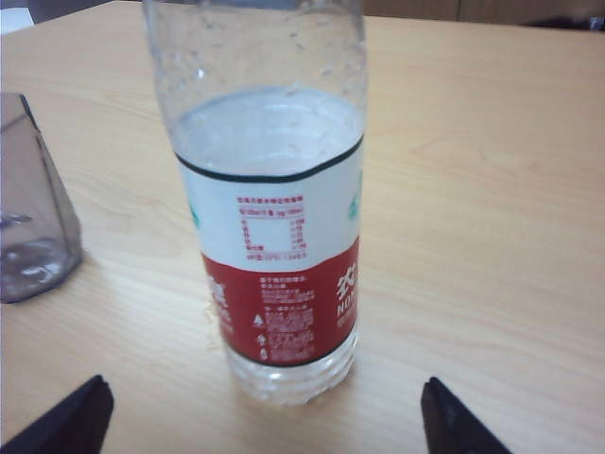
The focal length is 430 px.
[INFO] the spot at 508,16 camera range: 45.9 inches.
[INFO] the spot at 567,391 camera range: 7.8 inches.
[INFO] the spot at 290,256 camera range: 5.3 inches.
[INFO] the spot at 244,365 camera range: 7.1 inches.
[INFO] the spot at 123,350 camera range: 9.0 inches.
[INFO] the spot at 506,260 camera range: 10.5 inches.
